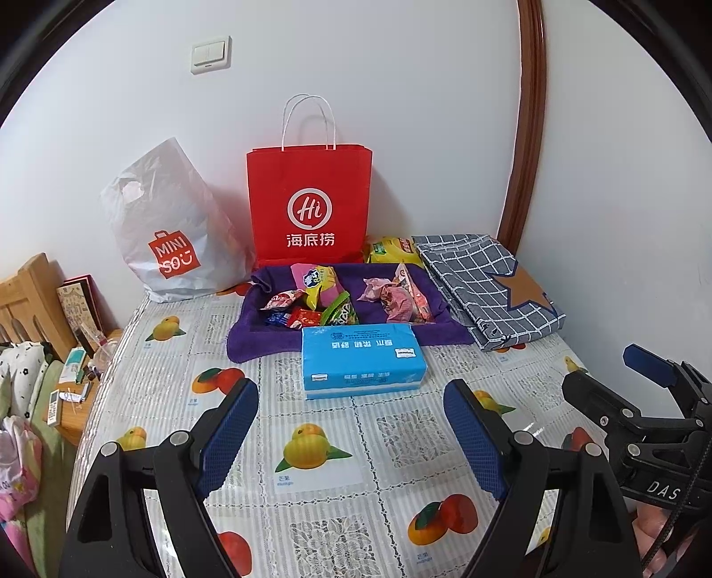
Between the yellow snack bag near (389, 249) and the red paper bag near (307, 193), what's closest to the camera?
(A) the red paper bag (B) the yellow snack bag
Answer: A
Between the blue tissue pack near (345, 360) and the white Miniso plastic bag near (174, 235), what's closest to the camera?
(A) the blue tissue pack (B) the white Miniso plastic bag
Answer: A
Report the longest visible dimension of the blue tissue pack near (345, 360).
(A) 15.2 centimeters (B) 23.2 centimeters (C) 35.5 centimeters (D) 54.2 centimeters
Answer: A
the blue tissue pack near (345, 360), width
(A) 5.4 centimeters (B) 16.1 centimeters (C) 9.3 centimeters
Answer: C
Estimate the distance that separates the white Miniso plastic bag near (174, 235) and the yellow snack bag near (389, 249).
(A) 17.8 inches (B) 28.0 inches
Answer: A
